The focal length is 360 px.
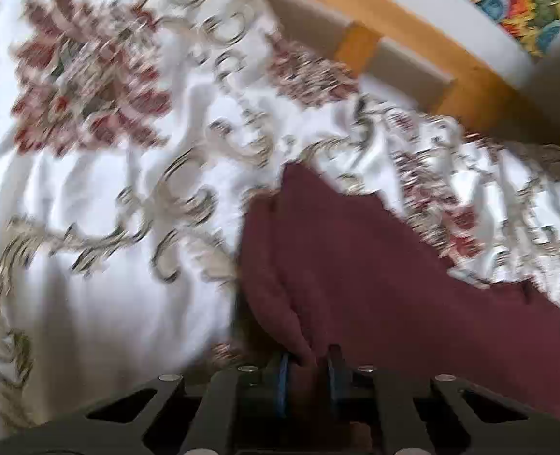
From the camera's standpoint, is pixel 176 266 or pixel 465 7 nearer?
pixel 176 266

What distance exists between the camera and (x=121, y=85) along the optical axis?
0.848 feet

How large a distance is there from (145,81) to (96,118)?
0.213 feet

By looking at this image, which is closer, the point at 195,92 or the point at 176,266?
the point at 176,266

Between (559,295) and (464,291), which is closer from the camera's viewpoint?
(464,291)

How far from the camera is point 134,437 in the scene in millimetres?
61

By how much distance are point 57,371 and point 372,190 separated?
0.287 metres

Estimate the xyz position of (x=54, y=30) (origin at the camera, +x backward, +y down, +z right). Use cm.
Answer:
(-20.2, -15.3, -17.1)

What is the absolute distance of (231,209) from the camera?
0.802ft

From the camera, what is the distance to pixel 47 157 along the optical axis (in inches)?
7.72

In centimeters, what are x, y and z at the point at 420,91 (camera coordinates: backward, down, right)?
(-52.4, -22.7, 22.1)

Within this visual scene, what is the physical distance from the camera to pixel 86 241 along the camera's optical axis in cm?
18.5

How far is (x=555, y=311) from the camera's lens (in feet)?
1.036

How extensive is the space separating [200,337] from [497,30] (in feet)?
2.192

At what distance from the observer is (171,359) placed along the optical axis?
0.165 metres

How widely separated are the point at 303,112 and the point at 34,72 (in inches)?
11.12

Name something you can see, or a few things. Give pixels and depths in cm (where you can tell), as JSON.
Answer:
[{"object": "bedspread", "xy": [86, 175], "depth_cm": 21.1}, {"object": "garment", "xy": [376, 282]}]

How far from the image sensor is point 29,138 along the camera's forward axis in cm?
18.8
